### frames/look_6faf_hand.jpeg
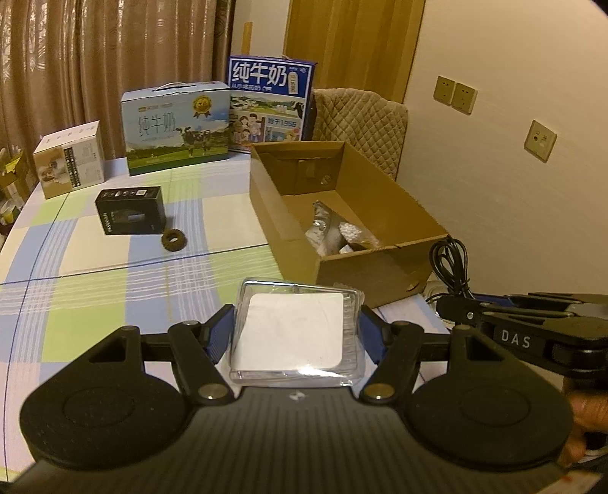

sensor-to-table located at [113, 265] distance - 41.5 cm
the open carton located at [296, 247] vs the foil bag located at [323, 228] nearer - The open carton
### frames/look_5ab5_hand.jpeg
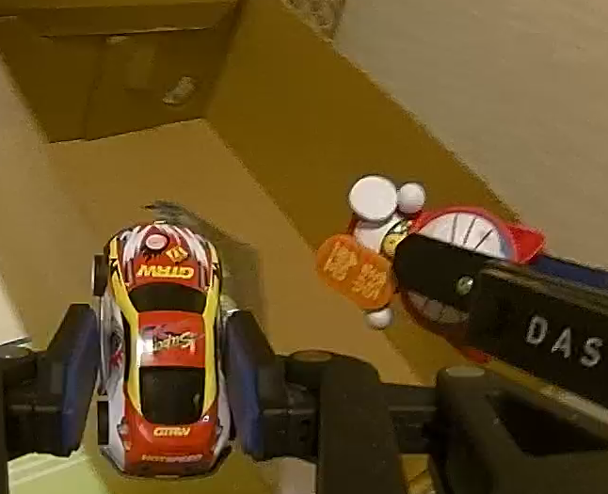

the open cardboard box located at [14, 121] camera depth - 29.3 cm
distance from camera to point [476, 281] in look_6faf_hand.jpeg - 81.9 cm
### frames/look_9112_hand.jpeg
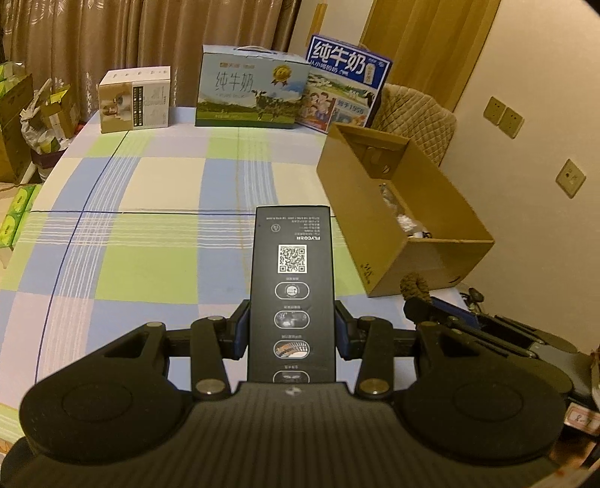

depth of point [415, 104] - 83.3 cm
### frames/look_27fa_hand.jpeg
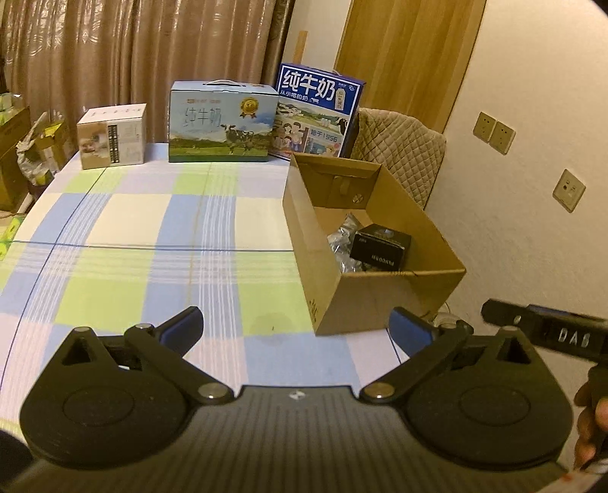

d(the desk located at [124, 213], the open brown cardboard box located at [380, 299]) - 50.9 cm
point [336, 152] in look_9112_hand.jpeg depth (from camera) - 52.8 cm
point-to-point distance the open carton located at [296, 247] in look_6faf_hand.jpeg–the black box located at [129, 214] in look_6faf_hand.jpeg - 32.1 cm
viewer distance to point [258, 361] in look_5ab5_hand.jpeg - 11.8 cm
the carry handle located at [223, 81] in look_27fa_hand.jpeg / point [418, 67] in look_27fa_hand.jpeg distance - 63.8 cm
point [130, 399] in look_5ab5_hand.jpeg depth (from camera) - 13.8 cm
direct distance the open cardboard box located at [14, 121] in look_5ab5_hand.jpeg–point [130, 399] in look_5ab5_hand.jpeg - 20.1 cm
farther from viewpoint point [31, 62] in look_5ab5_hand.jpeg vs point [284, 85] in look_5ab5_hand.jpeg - Point [284, 85] in look_5ab5_hand.jpeg
